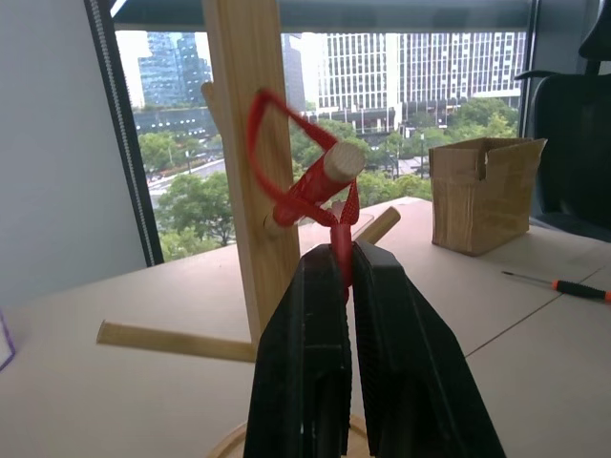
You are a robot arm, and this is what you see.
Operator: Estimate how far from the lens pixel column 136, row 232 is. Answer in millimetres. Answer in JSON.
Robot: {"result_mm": 793}
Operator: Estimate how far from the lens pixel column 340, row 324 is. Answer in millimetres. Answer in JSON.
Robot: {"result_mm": 67}
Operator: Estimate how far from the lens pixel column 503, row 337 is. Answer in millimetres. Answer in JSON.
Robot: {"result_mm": 344}
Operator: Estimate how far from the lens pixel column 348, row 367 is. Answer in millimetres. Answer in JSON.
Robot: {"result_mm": 62}
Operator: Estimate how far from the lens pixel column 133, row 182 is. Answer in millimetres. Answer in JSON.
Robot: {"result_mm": 746}
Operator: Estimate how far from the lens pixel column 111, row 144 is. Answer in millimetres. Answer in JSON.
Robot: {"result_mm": 732}
